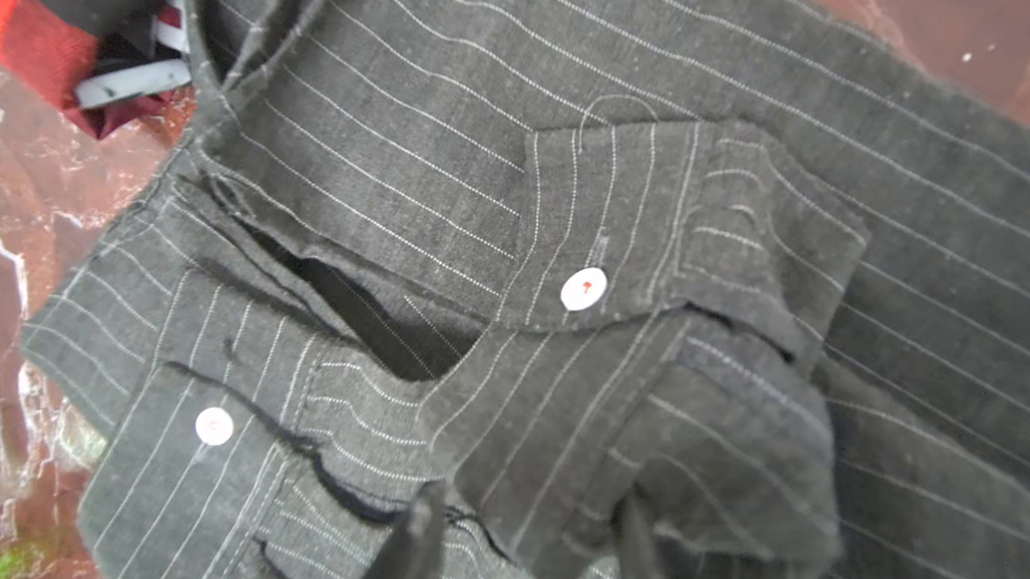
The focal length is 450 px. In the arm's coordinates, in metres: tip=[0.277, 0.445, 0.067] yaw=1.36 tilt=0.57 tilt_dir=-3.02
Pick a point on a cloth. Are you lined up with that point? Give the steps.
Cloth: at (507, 91)
Where the gripper would land: (518, 503)
Offset right in the picture ≈ -0.009 m
Offset up in the picture ≈ 0.095 m
Picture right, in the arm's axes = (cos(yaw), sin(yaw)) = (cos(1.36), sin(1.36)) = (0.209, 0.978)
Picture up, in the arm's axes = (-sin(yaw), cos(yaw)) = (-0.978, 0.209)
Move = offset right × picture right + offset up × picture up = -0.009 × (0.209, 0.978) + 0.095 × (-0.978, 0.209) = (-0.095, 0.011) m
Target = tip + move = (0.277, 0.445) + (-0.095, 0.011) = (0.182, 0.456) m
Distance to move = √((-0.095)² + 0.011²) = 0.096 m
Lined up (within 0.02 m)? 0.096 ≥ 0.02, so no
